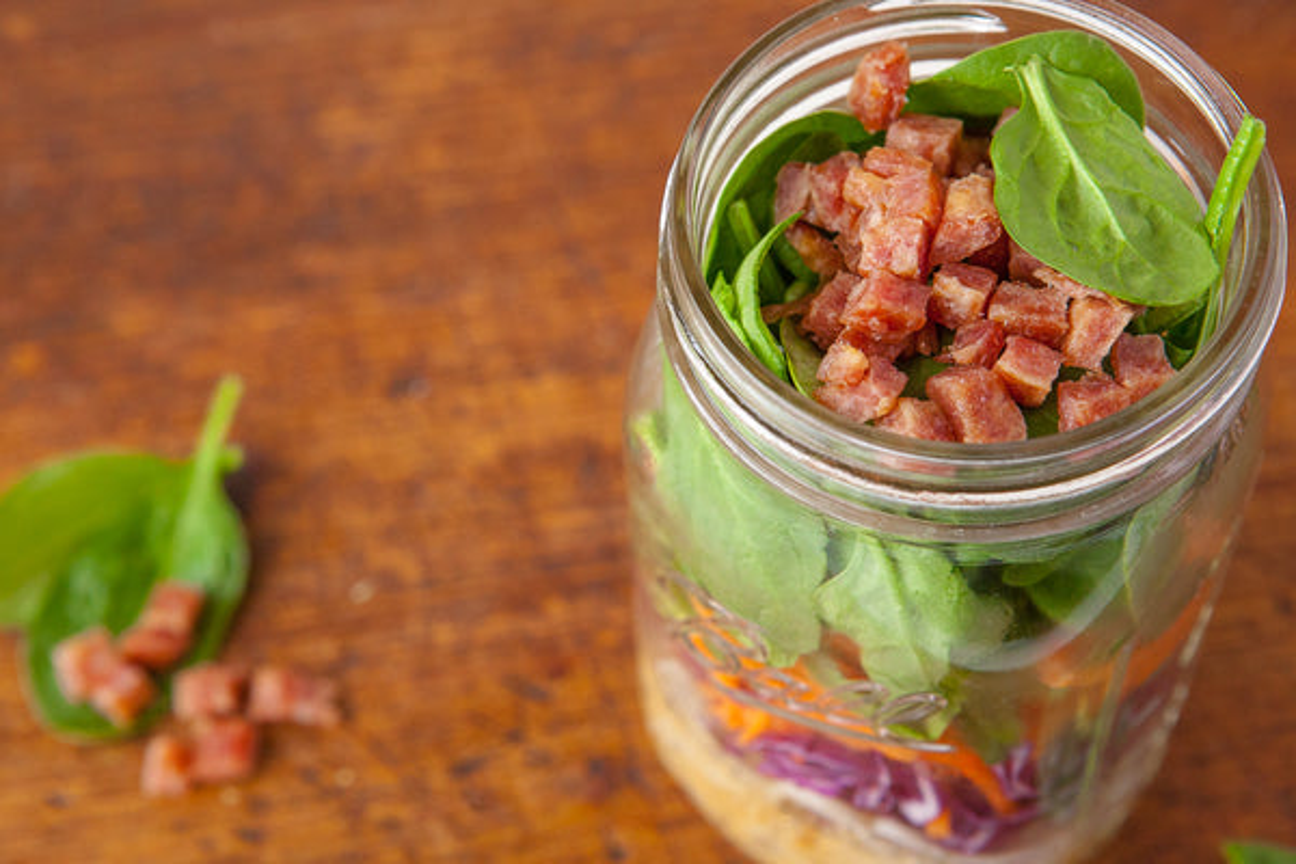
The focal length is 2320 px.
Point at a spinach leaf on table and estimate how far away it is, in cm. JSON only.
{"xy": [139, 560], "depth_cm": 40.2}
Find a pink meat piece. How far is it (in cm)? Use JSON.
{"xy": [102, 677], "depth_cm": 38.6}
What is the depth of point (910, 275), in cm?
29.3
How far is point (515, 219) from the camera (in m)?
0.421
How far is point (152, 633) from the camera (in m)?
0.390
